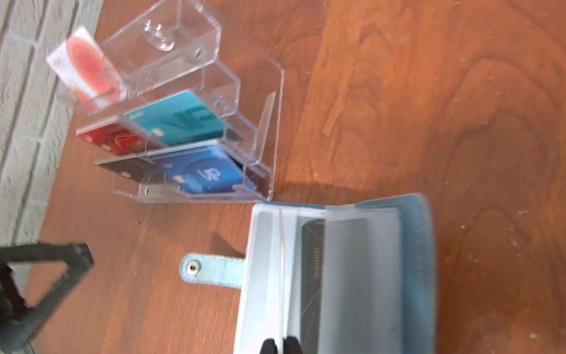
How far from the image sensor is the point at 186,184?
0.266 meters

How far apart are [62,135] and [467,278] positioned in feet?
2.414

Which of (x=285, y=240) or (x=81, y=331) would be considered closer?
(x=285, y=240)

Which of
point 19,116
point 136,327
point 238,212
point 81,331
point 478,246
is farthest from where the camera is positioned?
point 19,116

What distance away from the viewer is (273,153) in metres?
0.241

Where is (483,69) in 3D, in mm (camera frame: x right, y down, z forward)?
(106, -54, 164)

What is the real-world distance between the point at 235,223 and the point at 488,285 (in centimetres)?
17.5

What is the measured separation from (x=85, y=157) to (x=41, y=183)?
22.0 centimetres

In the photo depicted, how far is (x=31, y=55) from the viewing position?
57.0 centimetres

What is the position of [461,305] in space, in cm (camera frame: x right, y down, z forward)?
(8.7, 5.9, 14.8)

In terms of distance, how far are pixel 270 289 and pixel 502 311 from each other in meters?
0.117

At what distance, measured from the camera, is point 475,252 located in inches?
5.88

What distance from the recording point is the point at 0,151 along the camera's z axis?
0.555 m

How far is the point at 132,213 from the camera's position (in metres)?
0.359

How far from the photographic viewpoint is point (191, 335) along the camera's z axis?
25.9 cm

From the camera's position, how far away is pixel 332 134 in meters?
0.213

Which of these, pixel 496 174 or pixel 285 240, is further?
pixel 285 240
